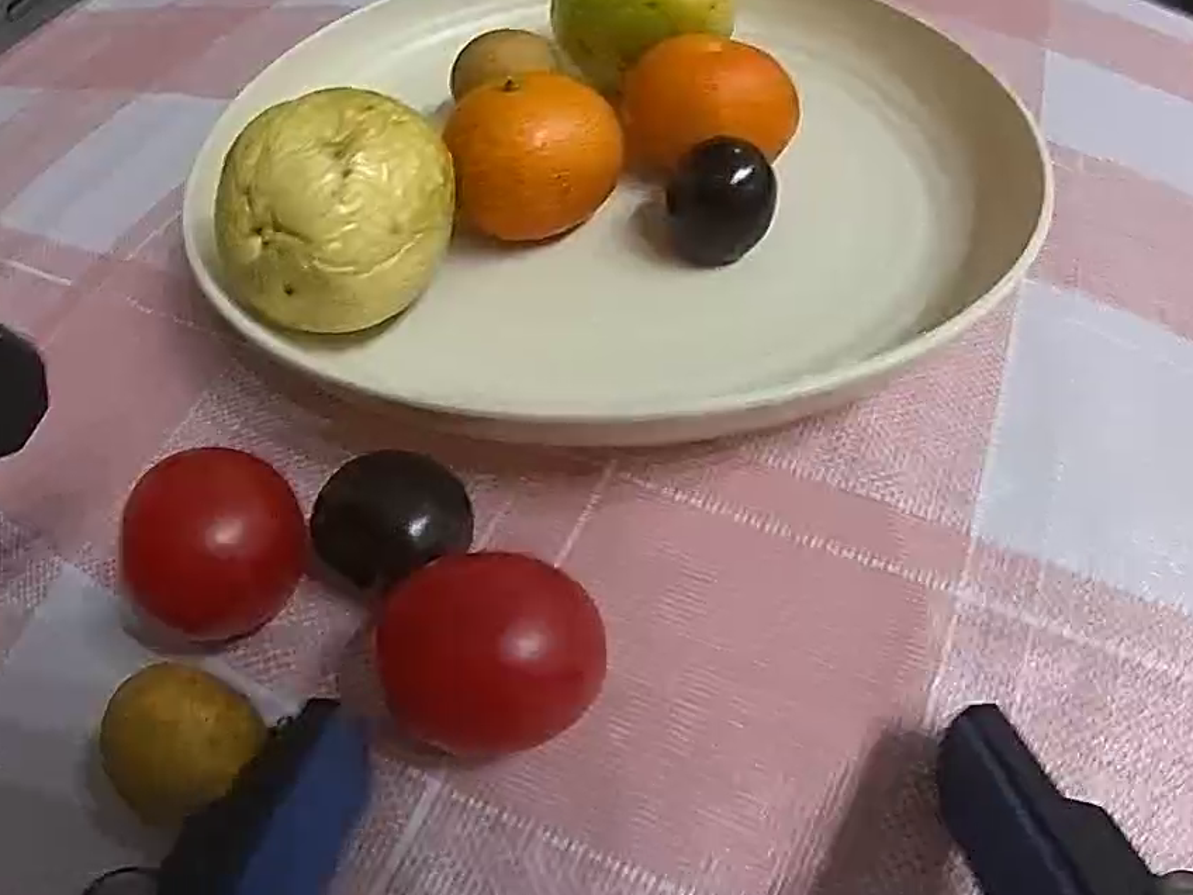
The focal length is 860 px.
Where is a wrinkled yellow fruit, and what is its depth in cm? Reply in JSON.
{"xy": [334, 210], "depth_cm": 13.6}
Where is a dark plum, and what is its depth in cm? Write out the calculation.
Location: (721, 200)
Edge pixels: (661, 203), (777, 203)
Size in the image = 777 - 661 = 116 px
True size ≈ 2.4 cm
Depth = focal length * true size / size in the image = 860 * 2.4 / 116 = 17.8 cm
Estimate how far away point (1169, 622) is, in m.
0.139
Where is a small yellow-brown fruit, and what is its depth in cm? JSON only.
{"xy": [179, 738], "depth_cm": 10.1}
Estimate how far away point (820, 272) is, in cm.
18.6
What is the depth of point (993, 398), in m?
0.167
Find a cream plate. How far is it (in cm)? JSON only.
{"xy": [936, 284], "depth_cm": 18.0}
